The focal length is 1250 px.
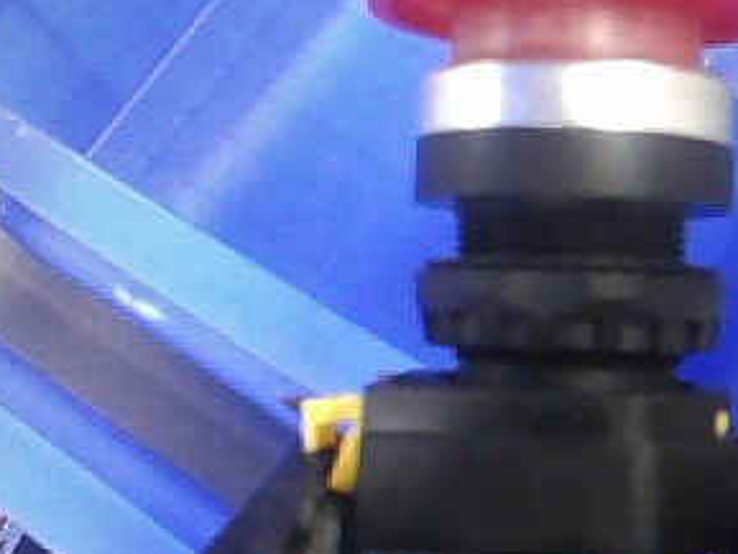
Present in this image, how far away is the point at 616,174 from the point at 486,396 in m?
0.02

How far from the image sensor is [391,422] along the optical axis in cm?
11.3

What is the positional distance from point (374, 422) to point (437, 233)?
31.4 centimetres

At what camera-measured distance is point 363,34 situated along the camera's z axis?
0.46 m

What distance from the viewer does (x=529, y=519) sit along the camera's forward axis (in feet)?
0.35

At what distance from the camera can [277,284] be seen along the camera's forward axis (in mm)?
253

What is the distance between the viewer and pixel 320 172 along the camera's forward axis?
44.4 cm

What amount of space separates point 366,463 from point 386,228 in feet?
1.05

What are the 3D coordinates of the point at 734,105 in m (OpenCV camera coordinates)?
(0.035, -0.017, 0.119)

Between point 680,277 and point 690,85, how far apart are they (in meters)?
0.02

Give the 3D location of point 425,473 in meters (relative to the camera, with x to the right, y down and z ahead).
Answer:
(0.005, 0.017, 0.111)

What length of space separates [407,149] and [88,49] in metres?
0.11

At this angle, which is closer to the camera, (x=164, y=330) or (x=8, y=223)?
(x=164, y=330)

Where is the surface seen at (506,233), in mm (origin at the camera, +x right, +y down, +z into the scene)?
(13, -4, 114)

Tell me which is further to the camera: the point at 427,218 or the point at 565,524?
the point at 427,218

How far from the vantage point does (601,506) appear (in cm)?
10.7

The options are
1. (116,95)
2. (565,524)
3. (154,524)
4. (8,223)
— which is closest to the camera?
(565,524)

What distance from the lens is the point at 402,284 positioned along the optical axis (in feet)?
1.38

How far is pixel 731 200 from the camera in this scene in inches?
4.61

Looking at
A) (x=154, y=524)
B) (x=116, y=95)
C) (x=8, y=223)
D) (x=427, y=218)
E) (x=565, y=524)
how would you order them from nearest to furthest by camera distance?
(x=565, y=524), (x=154, y=524), (x=8, y=223), (x=427, y=218), (x=116, y=95)

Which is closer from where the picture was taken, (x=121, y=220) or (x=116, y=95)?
(x=121, y=220)

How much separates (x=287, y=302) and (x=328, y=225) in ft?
0.61

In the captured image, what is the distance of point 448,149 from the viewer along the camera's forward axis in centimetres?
11.5
